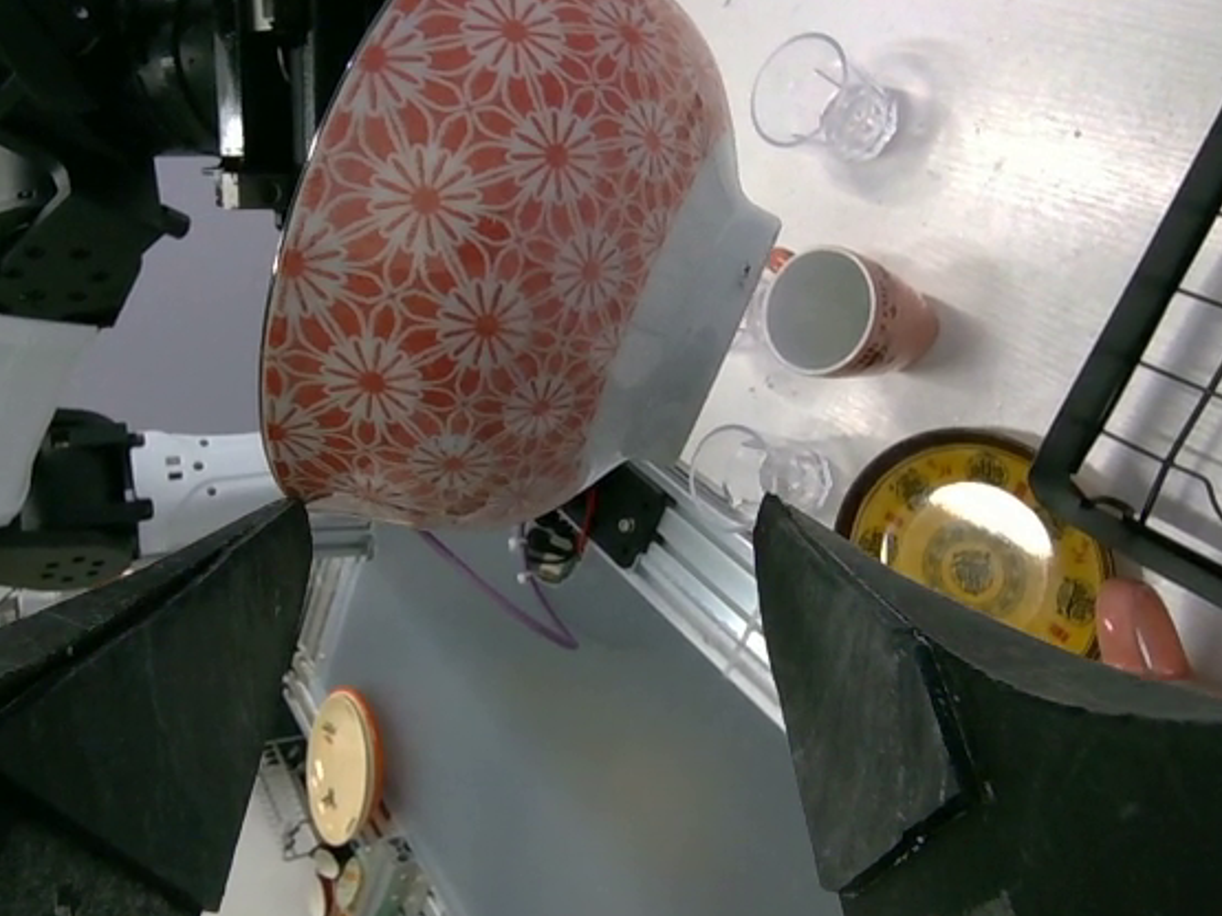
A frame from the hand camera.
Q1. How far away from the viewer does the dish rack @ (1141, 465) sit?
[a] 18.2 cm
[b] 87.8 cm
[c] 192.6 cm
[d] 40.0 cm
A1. [d]

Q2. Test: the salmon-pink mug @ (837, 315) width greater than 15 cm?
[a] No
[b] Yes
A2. [a]

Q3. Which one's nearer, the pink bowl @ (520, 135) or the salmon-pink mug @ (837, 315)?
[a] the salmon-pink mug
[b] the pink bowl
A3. [b]

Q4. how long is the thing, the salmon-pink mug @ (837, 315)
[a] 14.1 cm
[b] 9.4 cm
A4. [b]

